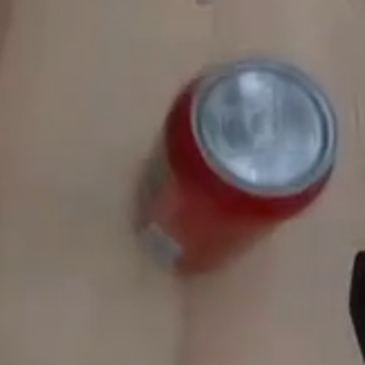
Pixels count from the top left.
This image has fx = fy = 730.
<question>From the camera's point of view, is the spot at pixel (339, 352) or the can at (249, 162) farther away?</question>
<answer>the spot at pixel (339, 352)</answer>
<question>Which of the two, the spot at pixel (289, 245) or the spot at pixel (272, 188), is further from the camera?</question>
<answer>the spot at pixel (289, 245)</answer>
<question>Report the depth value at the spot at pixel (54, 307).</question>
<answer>35.0 centimeters</answer>
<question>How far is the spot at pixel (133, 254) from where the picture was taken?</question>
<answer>36.6 centimeters</answer>
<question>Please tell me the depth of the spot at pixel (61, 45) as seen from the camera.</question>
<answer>39.2 centimeters</answer>
